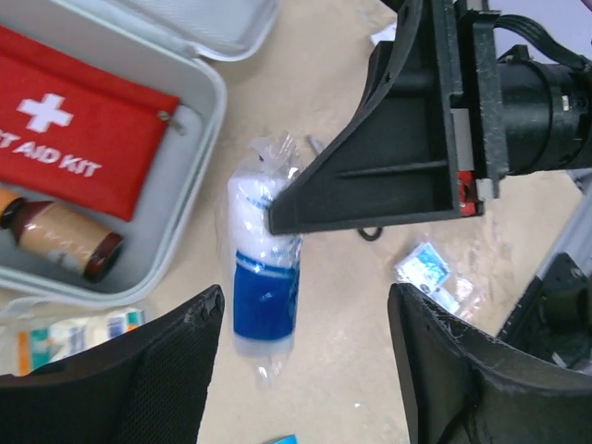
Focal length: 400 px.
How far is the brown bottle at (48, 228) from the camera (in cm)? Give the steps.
Physical size ≈ 4.3 cm
Edge pixels: (36, 254), (60, 204)
Size in the image = sqrt((60 - 36)^2 + (254 - 204)^2) = 55 px
Distance = focal length * physical size / size in the image = 400 * 4.3 / 55 = 31.3 cm
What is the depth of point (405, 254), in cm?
49.7
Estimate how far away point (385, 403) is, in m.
0.441
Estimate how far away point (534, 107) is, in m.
0.184
